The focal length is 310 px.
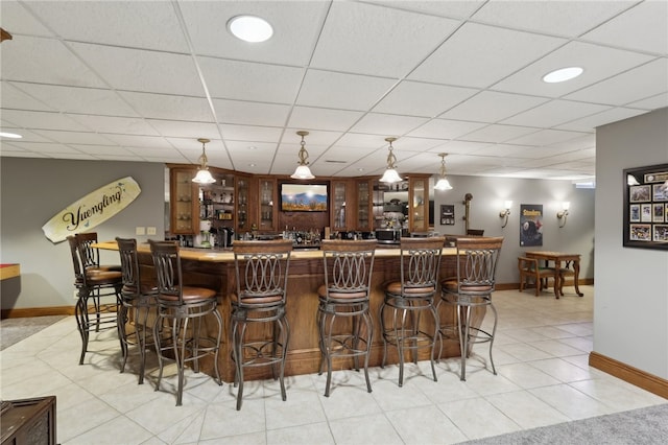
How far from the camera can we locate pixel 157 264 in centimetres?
261

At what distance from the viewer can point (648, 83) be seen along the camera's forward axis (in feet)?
7.56

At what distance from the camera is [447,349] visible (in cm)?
348

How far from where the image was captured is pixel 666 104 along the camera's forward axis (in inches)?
107

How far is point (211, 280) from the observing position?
9.80 ft

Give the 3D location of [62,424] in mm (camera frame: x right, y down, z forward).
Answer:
(-1997, 1484, 2293)

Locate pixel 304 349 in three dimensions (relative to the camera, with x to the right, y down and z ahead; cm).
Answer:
(-30, 126, 310)

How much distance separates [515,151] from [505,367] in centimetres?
302

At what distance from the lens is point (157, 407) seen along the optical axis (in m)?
2.50

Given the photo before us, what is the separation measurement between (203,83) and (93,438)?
2620 mm

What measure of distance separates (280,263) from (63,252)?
4511 mm

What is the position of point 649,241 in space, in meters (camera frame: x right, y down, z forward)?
(2.89, 0.18, 2.86)

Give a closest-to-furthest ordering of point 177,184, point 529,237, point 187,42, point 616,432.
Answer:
point 187,42, point 616,432, point 177,184, point 529,237

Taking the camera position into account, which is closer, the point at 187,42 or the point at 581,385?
the point at 187,42

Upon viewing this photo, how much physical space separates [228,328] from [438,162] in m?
4.33

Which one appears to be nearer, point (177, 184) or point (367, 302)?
point (367, 302)

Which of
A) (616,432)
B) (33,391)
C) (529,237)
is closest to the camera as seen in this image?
(616,432)

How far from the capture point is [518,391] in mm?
2791

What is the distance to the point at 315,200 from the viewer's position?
7.26 meters

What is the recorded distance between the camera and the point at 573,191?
7.71m

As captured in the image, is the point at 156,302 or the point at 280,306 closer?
the point at 280,306

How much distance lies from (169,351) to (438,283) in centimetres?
303

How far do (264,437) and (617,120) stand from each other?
4284 mm
